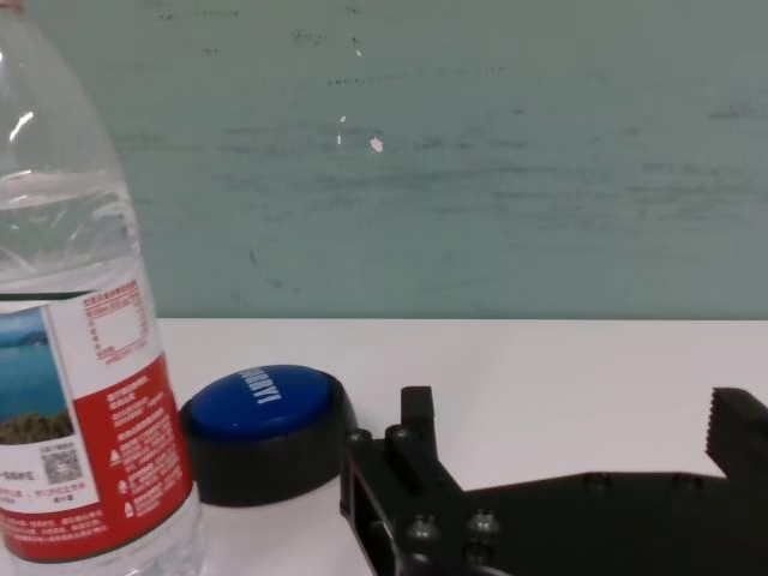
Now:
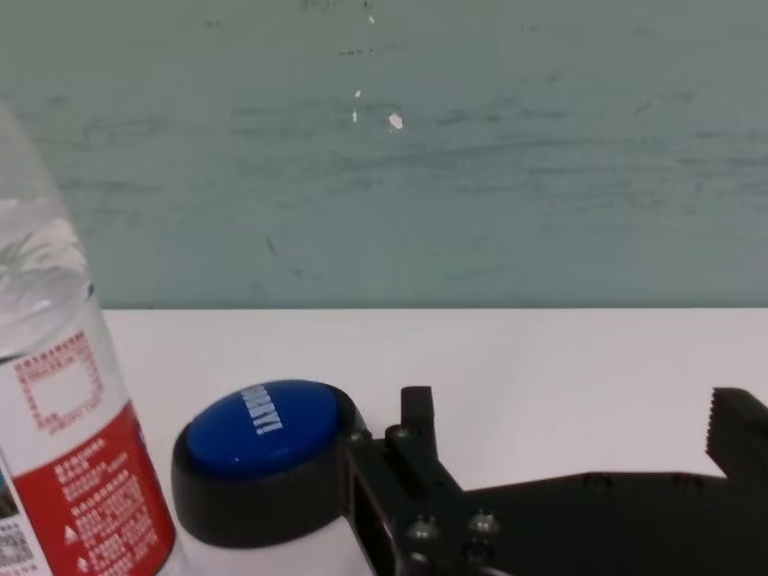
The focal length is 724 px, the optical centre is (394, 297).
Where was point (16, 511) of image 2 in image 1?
[72, 432]
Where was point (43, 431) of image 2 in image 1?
[101, 360]
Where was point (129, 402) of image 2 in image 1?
[164, 353]
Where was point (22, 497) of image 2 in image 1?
[79, 418]
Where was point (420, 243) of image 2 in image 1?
[395, 257]
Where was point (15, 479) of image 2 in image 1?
[74, 401]
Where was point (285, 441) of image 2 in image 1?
[282, 411]
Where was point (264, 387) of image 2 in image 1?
[261, 368]
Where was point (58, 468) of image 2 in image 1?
[110, 396]
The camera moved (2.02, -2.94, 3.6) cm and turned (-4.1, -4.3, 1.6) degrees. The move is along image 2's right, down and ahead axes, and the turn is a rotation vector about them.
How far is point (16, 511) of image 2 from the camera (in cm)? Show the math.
In image 1: (72, 432)
Lens distortion: small
Without the rotation = (72, 432) rotated by (4.1, 4.3, -1.6) degrees = (141, 384)
Shift in y = 384 − 511 = -127 px
Pixels from centre = 384 − 297 = 87 px
Depth = (focal length × move down − pixels from centre × move ahead) ÷ shift = (724 × (-2.94) − 87 × 3.6) ÷ (-127) = (-2128.56 − 313.2) ÷ (-127) = -2441.76 ÷ (-127) = 19.2 cm
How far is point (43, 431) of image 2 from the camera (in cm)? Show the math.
In image 1: (101, 360)
Lens distortion: small
Without the rotation = (101, 360) rotated by (4.1, 4.3, -1.6) degrees = (165, 314)
Shift in x = 165 − 43 = 122 px
Pixels from centre = 165 − 394 = -229 px
Depth = (focal length × move right − pixels from centre × move ahead) ÷ shift = (724 × 2.02 − (-229) × 3.6) ÷ 122 = (1462.48 − (-824.4)) ÷ 122 = 2286.88 ÷ 122 = 18.7 cm
